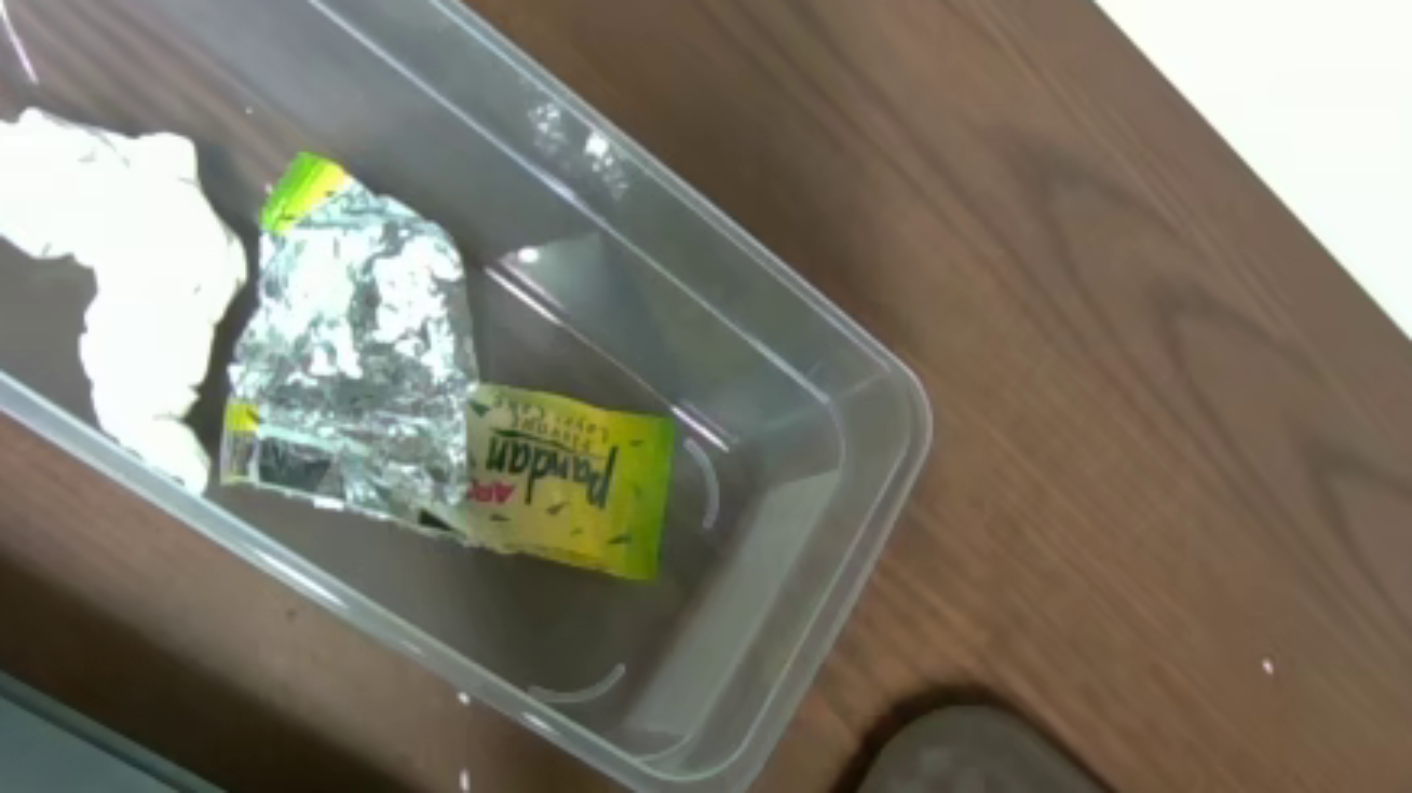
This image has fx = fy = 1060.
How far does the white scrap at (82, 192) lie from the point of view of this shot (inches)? 10.7 inches
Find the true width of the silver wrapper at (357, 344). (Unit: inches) 2.5 inches
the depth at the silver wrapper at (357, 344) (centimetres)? 29.7 centimetres
